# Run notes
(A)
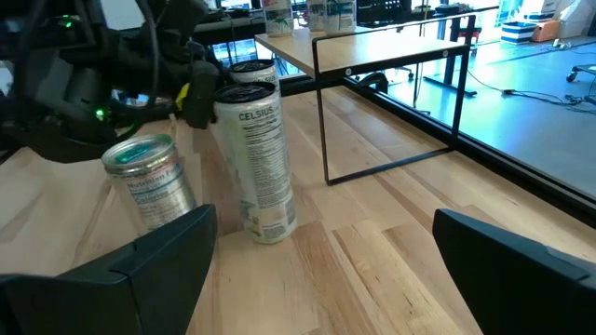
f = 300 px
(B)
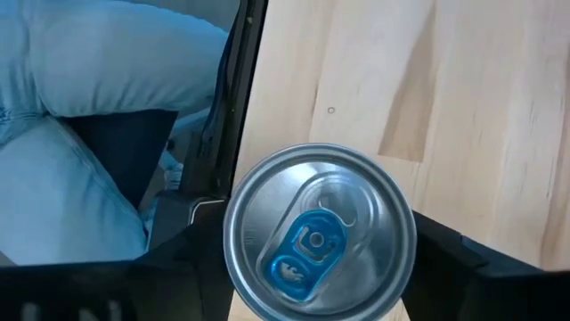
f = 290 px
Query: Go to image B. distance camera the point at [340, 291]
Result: About 7.3 centimetres.
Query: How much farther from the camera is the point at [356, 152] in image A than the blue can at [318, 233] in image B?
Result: 39.2 centimetres.
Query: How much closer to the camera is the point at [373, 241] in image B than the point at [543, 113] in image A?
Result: 239.3 centimetres.
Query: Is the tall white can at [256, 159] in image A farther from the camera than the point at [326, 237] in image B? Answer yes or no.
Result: Yes.
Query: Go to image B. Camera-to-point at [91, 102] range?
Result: About 57.5 centimetres.
